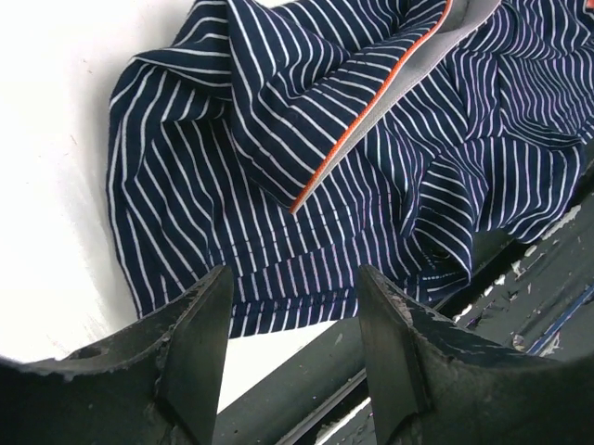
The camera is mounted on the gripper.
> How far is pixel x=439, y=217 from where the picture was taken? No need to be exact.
Maybe 20 cm.
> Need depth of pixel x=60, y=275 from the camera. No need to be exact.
Looks like 15 cm.
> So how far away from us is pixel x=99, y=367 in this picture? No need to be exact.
6 cm.
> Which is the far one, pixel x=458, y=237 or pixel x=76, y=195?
Pixel x=458, y=237 lies farther out.
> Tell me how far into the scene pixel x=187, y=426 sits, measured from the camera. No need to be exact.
Roughly 9 cm from the viewpoint.
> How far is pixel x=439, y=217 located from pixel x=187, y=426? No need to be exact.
Best guess: 16 cm.
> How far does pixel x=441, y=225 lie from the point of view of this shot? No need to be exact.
About 20 cm.
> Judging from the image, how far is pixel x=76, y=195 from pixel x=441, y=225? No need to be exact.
Approximately 17 cm.
